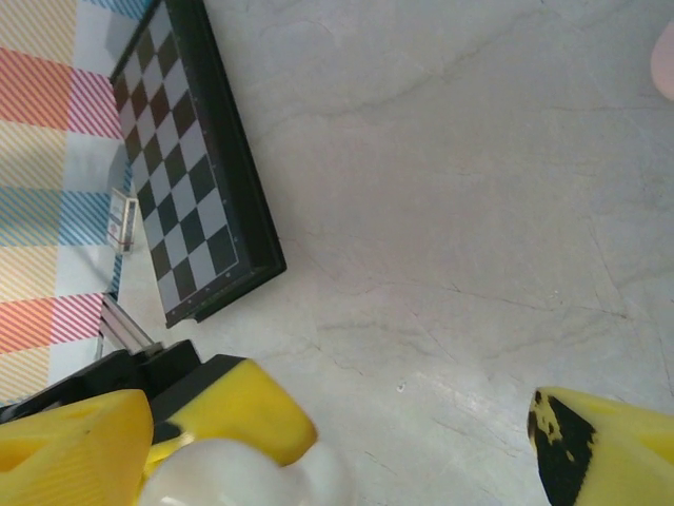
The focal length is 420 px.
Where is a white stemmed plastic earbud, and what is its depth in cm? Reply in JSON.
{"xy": [212, 471], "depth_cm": 9.1}
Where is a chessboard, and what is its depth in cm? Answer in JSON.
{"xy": [214, 247], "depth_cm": 41.1}
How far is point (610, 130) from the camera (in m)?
0.23
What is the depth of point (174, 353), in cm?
17.6
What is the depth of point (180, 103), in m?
0.44
